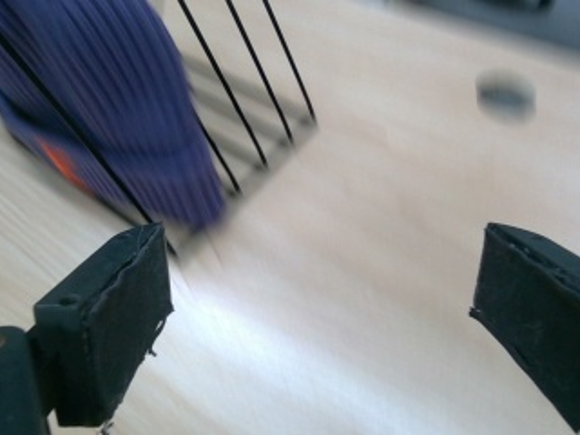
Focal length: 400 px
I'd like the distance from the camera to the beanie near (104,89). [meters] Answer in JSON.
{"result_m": 0.198}
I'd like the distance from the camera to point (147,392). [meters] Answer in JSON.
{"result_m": 0.215}
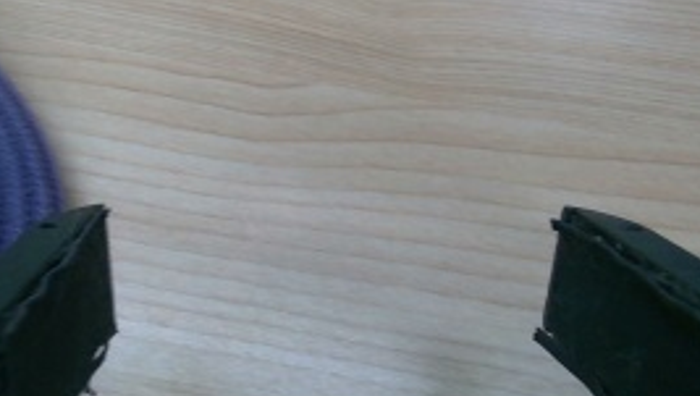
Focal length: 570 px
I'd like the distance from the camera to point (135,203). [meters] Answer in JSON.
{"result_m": 0.144}
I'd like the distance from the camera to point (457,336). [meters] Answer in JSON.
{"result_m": 0.137}
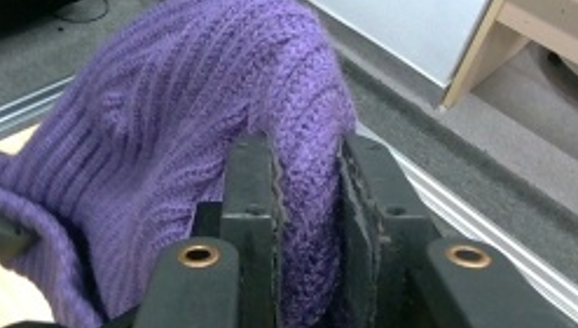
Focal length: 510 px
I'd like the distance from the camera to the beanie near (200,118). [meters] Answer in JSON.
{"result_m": 0.137}
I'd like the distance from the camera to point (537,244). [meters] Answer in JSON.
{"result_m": 1.267}
